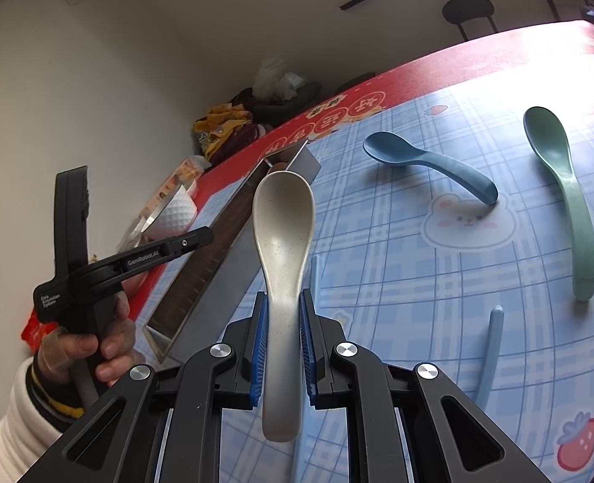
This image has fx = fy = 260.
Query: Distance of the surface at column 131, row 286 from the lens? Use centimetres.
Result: 49.4
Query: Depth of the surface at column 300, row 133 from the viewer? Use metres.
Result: 0.472
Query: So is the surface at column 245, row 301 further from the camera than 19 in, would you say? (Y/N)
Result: N.
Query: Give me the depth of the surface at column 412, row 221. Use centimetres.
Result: 17.3
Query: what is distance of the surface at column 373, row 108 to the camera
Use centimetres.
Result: 34.2
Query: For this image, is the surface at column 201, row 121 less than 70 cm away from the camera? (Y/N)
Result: N.
